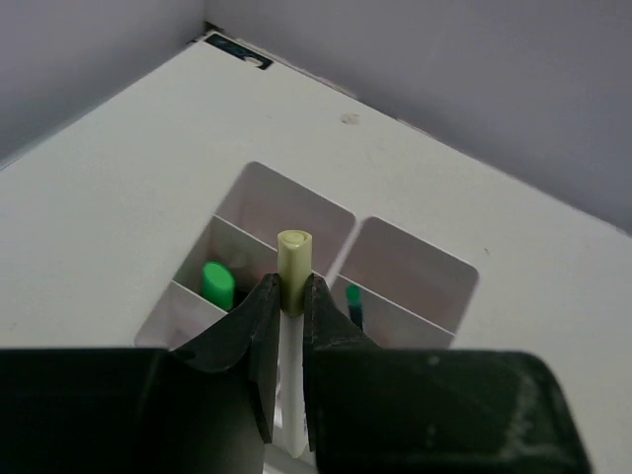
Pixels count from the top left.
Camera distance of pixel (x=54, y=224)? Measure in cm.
37.1 cm
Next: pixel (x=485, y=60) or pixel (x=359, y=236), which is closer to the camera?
Pixel (x=359, y=236)
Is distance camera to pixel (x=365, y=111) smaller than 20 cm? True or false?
False
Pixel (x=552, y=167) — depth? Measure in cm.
58.7 cm
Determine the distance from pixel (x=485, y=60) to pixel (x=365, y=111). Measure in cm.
17.6 cm
